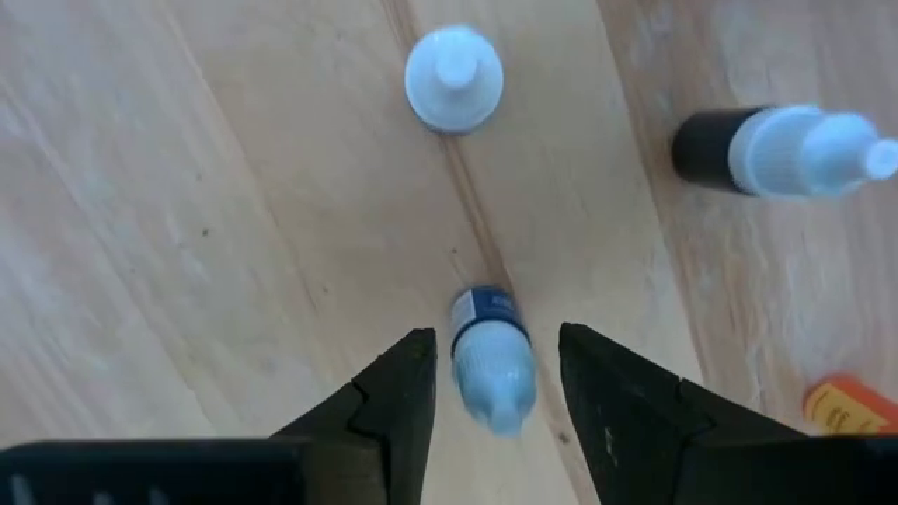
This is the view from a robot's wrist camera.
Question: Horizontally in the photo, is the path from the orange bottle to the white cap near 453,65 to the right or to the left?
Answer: left

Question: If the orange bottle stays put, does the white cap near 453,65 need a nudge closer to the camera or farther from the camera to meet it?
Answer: farther

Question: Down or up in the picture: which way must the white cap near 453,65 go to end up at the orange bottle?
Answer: down

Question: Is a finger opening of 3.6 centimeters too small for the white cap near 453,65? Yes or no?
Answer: no

